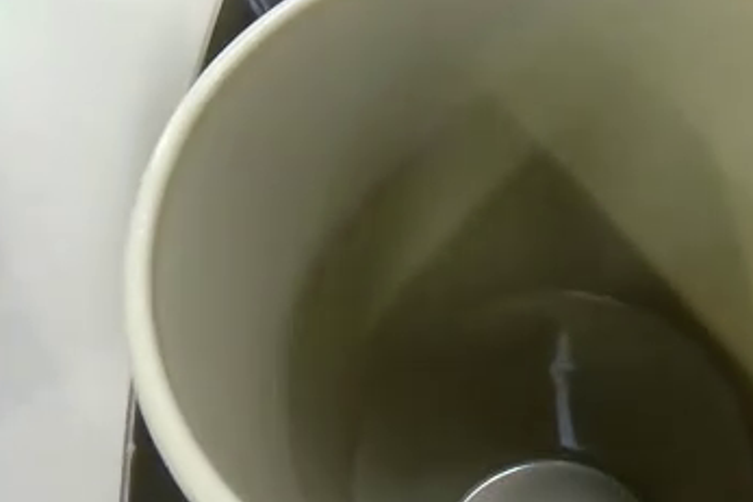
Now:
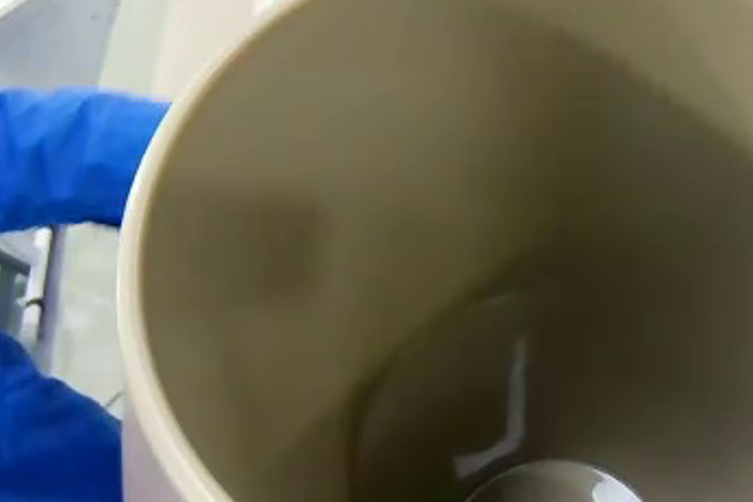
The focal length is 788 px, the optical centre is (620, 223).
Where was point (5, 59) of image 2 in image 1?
out of view
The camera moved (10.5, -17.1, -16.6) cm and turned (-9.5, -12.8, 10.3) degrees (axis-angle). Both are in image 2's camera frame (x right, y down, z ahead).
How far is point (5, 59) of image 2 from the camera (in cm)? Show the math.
Same point in image 1: out of view, so can't triangulate
Estimated depth ≈ 219.1 cm
